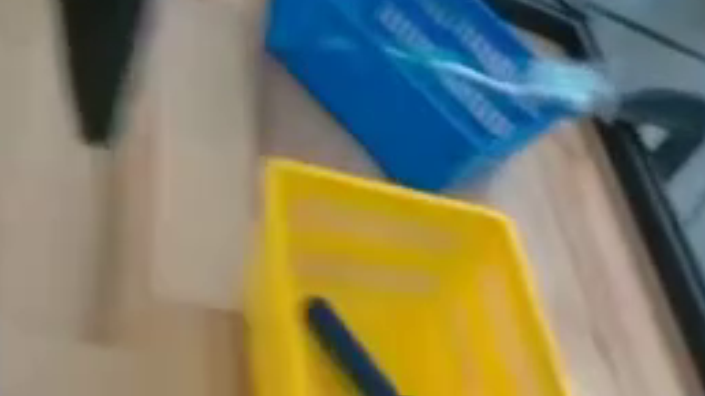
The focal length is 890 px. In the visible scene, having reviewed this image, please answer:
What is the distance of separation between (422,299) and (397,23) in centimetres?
20.1

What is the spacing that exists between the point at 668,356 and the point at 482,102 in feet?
0.563

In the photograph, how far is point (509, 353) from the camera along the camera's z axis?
35.2 cm

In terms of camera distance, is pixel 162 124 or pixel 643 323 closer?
pixel 162 124

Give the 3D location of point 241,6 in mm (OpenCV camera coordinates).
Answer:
(-58, -102, 505)

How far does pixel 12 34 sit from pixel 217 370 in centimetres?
17.9

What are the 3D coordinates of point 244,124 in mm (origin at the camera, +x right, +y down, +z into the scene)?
(-49, -34, 437)

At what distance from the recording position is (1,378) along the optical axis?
11.64 inches

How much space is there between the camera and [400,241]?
0.377 meters

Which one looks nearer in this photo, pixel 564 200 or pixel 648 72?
pixel 564 200

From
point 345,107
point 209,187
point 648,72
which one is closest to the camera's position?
point 209,187

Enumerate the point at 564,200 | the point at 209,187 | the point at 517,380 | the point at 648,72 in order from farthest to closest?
the point at 648,72 > the point at 564,200 > the point at 209,187 > the point at 517,380

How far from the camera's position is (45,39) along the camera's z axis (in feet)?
1.368

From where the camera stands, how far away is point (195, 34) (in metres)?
0.469

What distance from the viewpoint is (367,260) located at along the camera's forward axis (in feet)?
1.242

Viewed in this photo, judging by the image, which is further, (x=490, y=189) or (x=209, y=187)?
(x=490, y=189)

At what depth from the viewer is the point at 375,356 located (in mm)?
369

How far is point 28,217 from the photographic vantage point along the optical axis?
34.5cm

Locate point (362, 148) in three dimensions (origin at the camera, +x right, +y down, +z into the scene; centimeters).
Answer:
(0.6, -2.5, 46.6)

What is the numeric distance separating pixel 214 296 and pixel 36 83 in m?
0.121

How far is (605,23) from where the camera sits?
298.9 centimetres

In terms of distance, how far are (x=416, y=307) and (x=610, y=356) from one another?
118mm

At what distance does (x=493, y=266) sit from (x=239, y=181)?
0.119 meters
